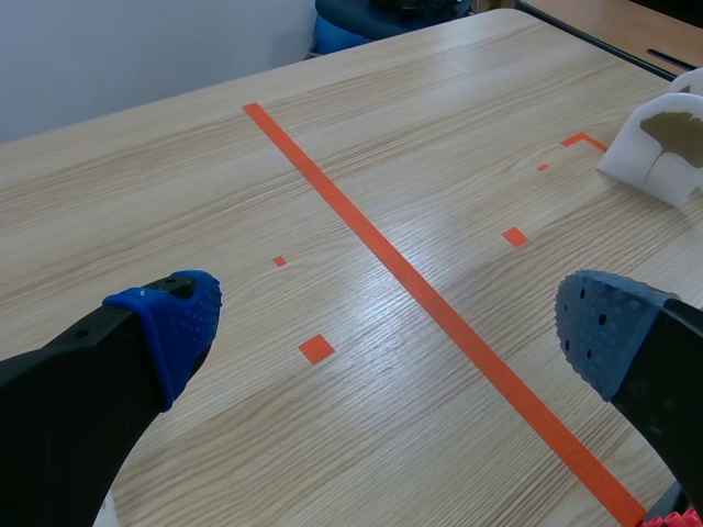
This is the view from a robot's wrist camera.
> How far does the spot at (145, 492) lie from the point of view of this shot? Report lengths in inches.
10
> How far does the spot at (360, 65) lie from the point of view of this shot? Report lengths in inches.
21
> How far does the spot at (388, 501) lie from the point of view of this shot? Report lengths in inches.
10
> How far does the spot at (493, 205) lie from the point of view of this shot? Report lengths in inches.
16
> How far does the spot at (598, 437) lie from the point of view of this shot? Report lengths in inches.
11
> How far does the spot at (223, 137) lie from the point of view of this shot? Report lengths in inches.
18
